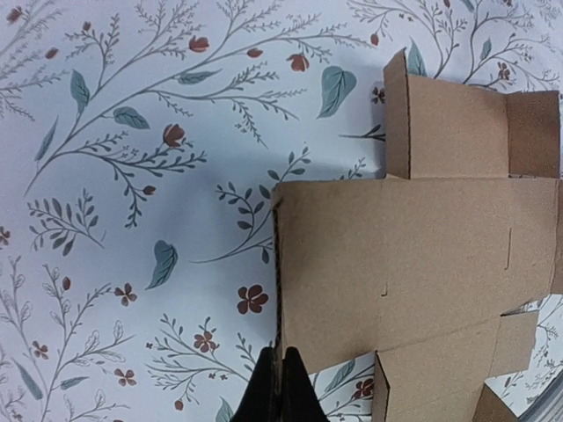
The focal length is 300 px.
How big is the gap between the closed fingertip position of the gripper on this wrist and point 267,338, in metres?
0.063

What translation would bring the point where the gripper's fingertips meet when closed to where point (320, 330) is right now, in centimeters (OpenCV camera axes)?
(2.1, 1.1, 5.2)

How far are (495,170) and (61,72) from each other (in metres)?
0.277

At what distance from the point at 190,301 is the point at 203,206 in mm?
51

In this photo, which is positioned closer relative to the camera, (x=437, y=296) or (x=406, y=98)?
(x=406, y=98)

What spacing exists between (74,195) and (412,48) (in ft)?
0.716

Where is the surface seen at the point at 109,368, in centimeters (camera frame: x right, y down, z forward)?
(-10.1, 9.6, 14.1)

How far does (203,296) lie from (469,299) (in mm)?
162

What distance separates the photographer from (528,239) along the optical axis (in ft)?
0.544

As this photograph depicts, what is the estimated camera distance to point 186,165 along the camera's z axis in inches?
5.71

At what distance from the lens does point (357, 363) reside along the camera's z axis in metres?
0.159

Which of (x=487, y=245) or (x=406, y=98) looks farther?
(x=487, y=245)

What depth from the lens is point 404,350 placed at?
0.155m

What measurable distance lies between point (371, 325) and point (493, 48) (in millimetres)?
222

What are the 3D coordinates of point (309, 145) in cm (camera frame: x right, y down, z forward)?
(1.6, -3.1, 15.3)

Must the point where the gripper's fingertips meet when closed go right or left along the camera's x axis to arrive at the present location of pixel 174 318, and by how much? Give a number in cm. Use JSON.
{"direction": "left", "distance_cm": 5.6}

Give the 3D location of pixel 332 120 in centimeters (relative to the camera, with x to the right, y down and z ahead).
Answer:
(2.9, -4.6, 15.4)

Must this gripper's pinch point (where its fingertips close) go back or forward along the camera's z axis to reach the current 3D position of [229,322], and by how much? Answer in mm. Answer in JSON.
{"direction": "forward", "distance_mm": 57}

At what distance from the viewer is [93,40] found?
0.444ft

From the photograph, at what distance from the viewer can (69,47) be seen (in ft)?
0.437

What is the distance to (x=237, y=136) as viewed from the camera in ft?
0.485

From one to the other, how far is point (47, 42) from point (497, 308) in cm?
34.9

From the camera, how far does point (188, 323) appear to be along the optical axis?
0.481ft

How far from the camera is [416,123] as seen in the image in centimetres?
14.9

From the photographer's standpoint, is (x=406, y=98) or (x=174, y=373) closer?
(x=406, y=98)
